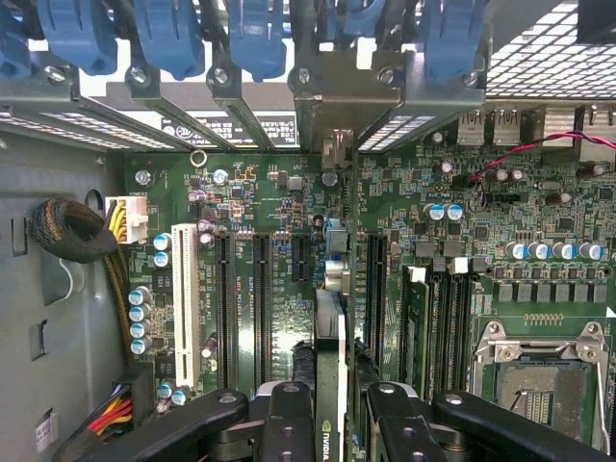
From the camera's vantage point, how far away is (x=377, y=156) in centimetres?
20.2

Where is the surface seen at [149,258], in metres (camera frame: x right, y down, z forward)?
(-0.086, 0.013, 0.206)

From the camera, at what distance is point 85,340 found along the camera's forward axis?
180 millimetres

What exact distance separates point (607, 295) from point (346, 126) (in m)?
0.188

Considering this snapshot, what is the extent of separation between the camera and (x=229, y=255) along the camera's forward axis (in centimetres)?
20.4

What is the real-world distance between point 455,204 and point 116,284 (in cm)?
18.3

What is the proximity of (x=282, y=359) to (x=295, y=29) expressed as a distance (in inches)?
6.73

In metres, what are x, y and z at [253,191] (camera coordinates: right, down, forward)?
(-0.029, -0.024, 0.203)

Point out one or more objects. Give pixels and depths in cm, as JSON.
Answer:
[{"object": "green circuit board", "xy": [290, 212], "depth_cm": 20.4}, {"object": "gpu", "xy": [329, 365], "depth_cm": 12.8}]

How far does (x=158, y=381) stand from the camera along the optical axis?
0.686ft

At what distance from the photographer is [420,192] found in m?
0.203

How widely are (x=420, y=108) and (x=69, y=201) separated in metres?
0.141

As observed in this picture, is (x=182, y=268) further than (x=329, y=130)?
Yes

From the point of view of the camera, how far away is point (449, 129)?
0.636 ft

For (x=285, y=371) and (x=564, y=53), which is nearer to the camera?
(x=564, y=53)

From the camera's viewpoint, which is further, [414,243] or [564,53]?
[414,243]

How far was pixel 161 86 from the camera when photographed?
0.094 m

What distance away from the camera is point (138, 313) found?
0.661 feet
